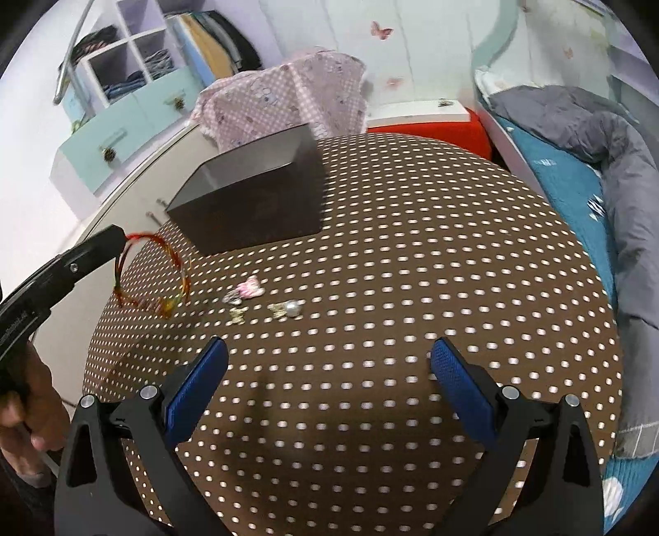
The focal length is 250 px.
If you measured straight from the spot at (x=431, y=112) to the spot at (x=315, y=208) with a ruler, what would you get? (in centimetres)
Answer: 125.8 cm
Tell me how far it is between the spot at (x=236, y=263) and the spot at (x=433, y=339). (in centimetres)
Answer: 17.6 cm
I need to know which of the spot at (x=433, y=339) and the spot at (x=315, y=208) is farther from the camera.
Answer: The spot at (x=315, y=208)
